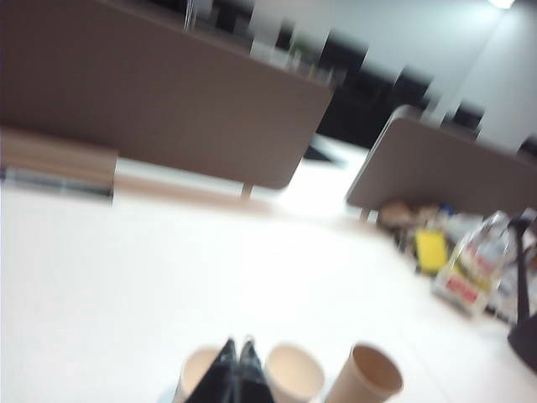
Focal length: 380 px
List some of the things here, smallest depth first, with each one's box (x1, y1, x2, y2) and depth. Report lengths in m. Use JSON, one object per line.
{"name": "beige cup", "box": [173, 347, 220, 403], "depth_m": 0.397}
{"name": "beige cup", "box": [264, 344, 325, 403], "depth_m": 0.462}
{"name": "beige cup", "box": [326, 344, 403, 403], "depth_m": 0.518}
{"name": "gray desk divider", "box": [0, 0, 331, 188], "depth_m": 0.696}
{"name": "clear plastic snack bag", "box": [433, 212, 514, 315], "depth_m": 0.917}
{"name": "yellow sponge", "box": [414, 229, 448, 275], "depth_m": 1.003}
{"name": "gray desk divider", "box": [347, 111, 537, 216], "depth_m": 1.065}
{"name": "black computer monitor", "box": [392, 68, 432, 107], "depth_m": 3.378}
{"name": "black computer monitor", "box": [275, 21, 294, 51], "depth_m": 4.158}
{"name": "black computer monitor", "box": [451, 103, 484, 131], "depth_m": 4.336}

